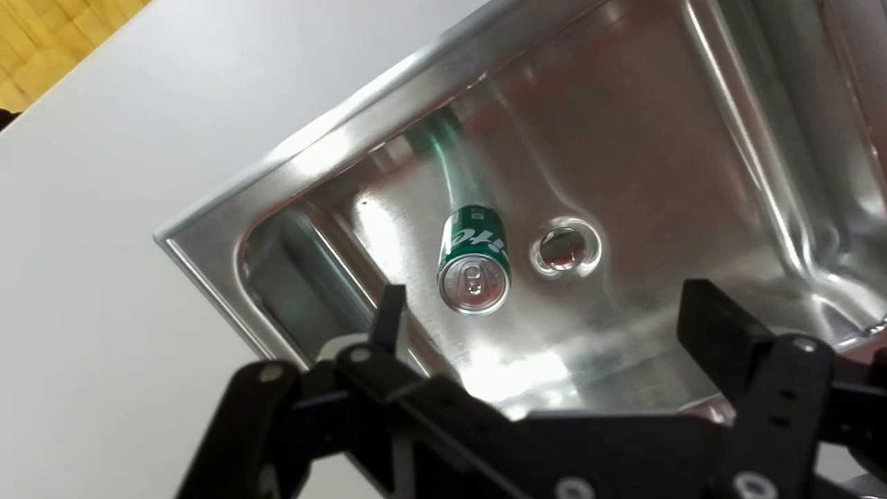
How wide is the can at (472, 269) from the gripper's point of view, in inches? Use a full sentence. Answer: The true width of the can at (472, 269) is 2.0 in.
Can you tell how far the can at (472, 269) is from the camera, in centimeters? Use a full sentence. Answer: The camera is separated from the can at (472, 269) by 37.4 cm.
